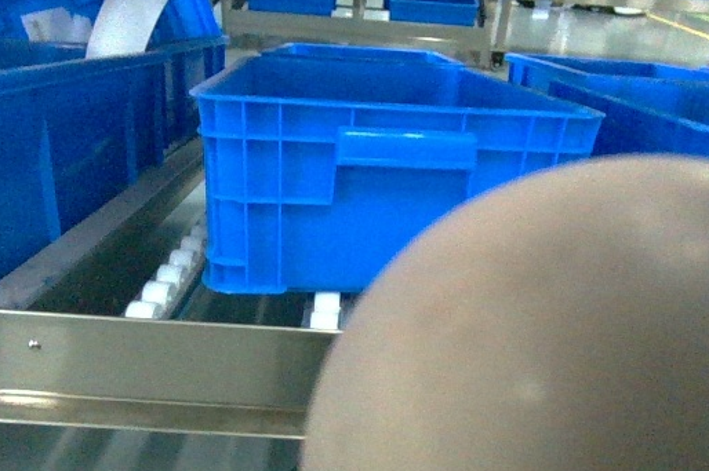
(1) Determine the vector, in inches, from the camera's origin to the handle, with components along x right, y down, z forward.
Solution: (0.1, -3.3, 15.7)
